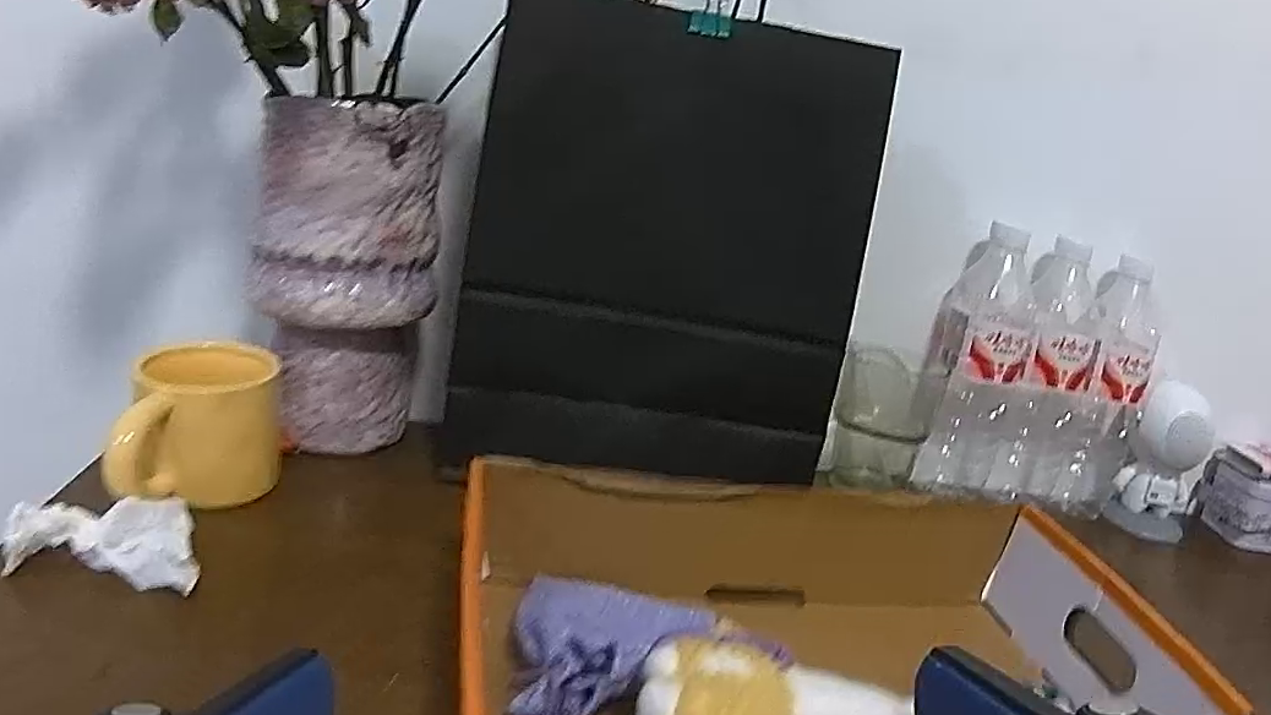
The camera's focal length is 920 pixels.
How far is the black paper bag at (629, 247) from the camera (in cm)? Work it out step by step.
Physical size: about 25.4 cm
Edges: (467, 218), (859, 288)
Size in the image = sqrt((859 - 467)^2 + (288 - 218)^2) = 398 px
Distance from the camera = focal length * physical size / size in the image = 920 * 25.4 / 398 = 58.7 cm
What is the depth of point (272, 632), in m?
0.411
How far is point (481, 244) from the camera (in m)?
0.563
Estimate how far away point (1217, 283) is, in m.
0.703
